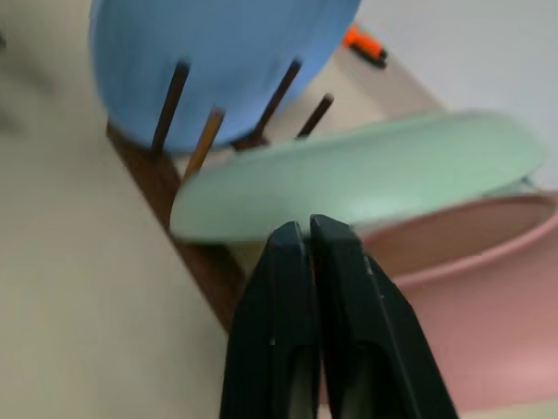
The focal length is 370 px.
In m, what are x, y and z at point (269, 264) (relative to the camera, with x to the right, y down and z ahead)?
(-0.002, 0.011, 0.074)

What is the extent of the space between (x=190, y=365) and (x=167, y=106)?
0.513 feet

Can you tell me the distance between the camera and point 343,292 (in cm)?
6.4

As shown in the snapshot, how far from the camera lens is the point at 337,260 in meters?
0.07

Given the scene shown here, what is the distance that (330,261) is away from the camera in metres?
0.07

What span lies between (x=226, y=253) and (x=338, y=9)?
20.4 centimetres

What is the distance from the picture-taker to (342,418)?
0.221 feet

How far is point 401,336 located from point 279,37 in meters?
0.26

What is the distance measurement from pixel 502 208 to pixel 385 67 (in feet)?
1.58

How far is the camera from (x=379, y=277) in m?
0.07

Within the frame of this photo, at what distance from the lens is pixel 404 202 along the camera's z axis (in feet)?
0.38

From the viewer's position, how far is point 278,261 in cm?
7.3

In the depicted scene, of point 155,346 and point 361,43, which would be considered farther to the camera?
point 361,43

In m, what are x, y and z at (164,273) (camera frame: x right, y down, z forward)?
(-0.075, 0.042, 0.235)

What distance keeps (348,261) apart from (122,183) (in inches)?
9.09

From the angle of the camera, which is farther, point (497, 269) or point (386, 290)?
point (497, 269)

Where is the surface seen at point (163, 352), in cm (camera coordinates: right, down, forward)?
(-6.6, 8.2, 20.7)

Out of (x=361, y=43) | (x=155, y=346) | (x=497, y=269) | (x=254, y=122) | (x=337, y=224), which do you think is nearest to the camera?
(x=337, y=224)

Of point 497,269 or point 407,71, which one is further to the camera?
point 407,71

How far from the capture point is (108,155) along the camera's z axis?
27.0 centimetres

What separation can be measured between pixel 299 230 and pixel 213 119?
0.13 meters

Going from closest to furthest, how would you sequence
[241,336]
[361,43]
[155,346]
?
[241,336] < [155,346] < [361,43]

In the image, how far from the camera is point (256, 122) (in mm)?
312
